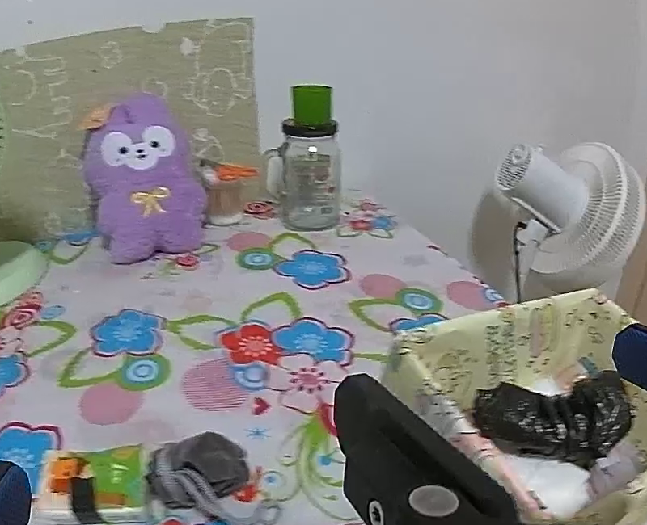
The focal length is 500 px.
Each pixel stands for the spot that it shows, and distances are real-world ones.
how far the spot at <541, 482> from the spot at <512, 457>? About 2.6 cm.
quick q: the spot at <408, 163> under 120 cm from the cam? Yes.
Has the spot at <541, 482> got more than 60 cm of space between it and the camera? No.
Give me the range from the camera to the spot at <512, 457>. About 27.5 cm.
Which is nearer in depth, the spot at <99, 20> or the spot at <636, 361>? The spot at <636, 361>.
